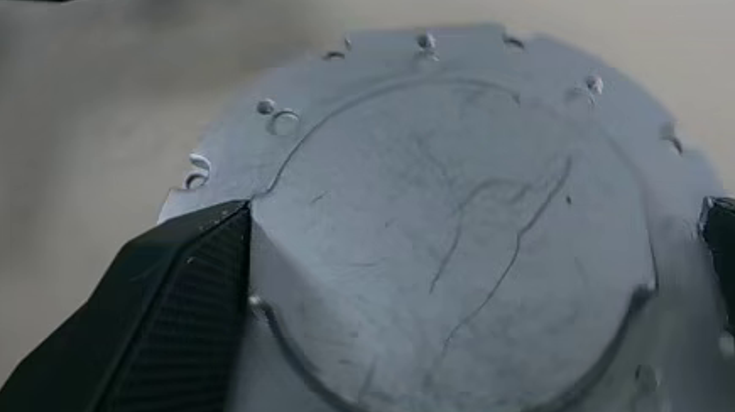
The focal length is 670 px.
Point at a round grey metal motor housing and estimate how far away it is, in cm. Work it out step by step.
Position in the image: (489, 363)
Endpoints: (246, 322), (709, 266)
Apparent span = sqrt((709 - 246)**2 + (322 - 266)**2) = 466 px
Real span ~ 6.5 cm
Depth = focal length * real span / apparent span = 670 * 6.5 / 466 = 9.3 cm
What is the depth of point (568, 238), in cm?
9.4
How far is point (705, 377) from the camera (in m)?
0.087
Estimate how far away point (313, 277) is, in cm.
9.4
